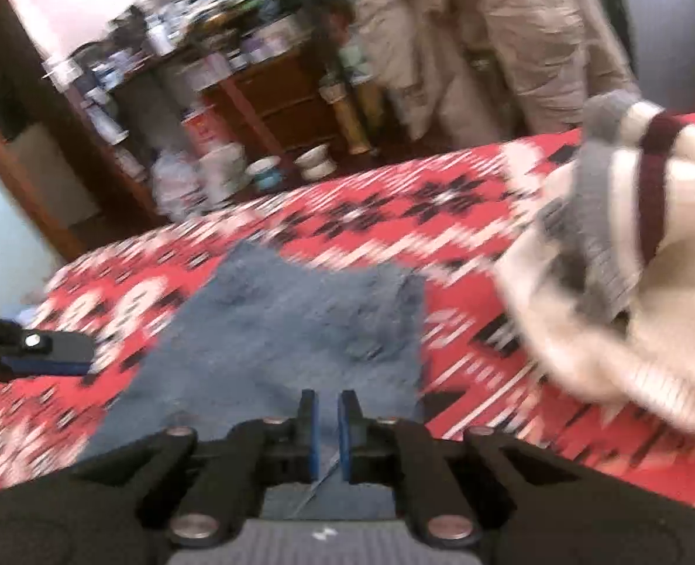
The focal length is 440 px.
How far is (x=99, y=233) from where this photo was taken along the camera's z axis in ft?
7.772

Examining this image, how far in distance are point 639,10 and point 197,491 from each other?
144.7 centimetres

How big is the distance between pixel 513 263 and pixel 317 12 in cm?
133.5

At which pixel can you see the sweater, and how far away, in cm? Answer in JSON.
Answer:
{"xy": [660, 285], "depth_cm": 15.7}

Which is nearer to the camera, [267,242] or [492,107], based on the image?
[267,242]

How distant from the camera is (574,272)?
0.188 meters

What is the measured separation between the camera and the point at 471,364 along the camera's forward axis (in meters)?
0.214

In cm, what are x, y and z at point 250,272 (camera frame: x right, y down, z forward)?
(-6.7, -0.7, 29.5)

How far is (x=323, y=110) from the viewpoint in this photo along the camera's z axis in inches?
61.96

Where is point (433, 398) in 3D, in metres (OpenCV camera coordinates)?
(0.043, 0.057, 0.208)

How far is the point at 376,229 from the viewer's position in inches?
13.30

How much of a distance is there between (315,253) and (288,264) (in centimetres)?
5.2

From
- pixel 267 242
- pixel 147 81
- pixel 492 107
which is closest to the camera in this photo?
pixel 267 242

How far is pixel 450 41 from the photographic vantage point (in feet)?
2.696

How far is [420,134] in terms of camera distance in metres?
1.052

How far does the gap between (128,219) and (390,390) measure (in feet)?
8.295

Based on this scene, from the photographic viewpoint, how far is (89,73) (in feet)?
5.357

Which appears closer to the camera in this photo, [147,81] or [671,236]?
[671,236]
